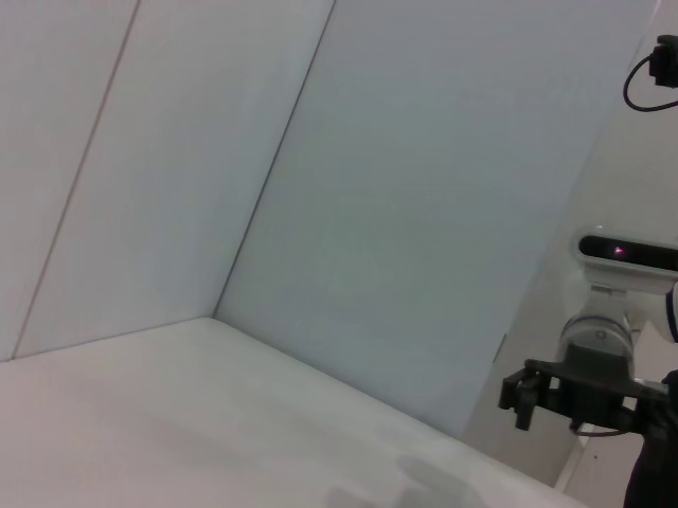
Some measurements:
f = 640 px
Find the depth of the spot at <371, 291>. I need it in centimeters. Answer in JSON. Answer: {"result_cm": 86.8}
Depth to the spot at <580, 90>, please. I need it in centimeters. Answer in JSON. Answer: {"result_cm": 81.2}
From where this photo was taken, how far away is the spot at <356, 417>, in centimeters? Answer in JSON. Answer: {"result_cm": 77.4}
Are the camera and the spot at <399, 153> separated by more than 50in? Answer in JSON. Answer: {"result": false}
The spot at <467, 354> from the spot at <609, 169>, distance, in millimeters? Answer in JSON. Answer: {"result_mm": 1144}
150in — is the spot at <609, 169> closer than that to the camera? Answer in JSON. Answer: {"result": true}
